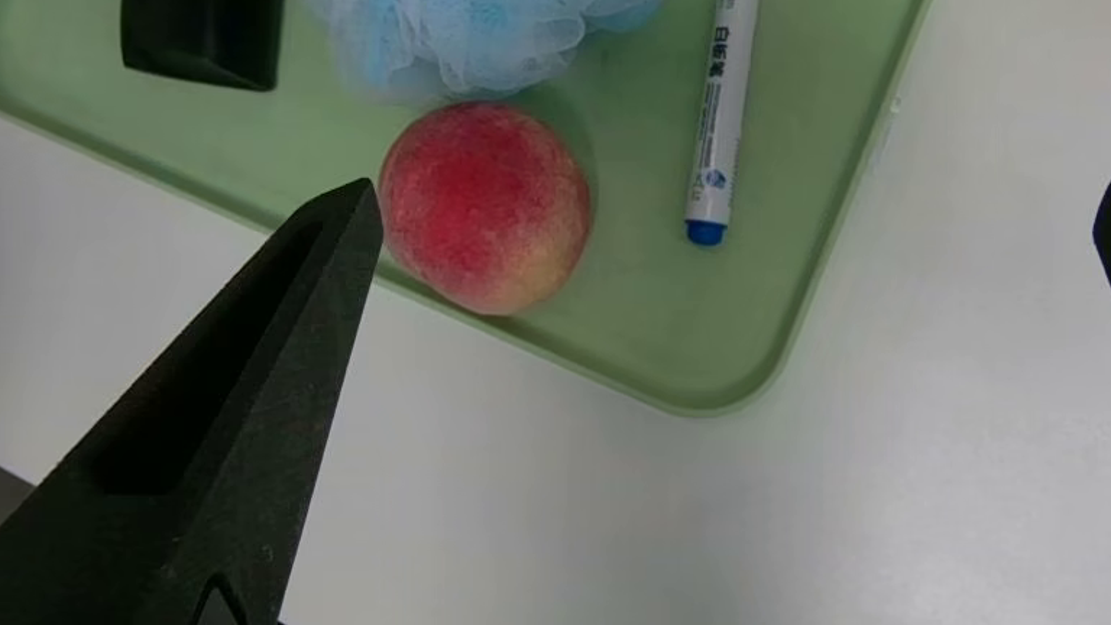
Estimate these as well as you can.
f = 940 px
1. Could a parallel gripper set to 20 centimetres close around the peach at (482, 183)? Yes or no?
Yes.
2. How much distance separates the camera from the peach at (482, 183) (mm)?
303
